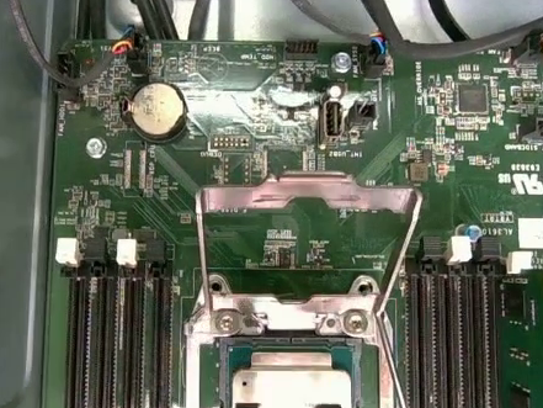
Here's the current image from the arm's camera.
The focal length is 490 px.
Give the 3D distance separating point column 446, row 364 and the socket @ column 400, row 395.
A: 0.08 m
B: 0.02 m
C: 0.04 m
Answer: B
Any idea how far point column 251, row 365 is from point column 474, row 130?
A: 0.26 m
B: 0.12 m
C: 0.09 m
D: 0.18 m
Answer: B
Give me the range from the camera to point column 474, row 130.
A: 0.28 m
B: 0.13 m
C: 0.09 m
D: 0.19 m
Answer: D
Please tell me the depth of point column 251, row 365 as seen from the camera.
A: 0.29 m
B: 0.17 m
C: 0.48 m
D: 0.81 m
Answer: B
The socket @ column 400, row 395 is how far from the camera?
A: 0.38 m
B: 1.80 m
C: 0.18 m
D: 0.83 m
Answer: C
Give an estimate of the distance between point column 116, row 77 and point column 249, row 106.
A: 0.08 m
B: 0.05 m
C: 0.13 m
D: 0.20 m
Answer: B
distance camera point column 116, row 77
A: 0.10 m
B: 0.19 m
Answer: B
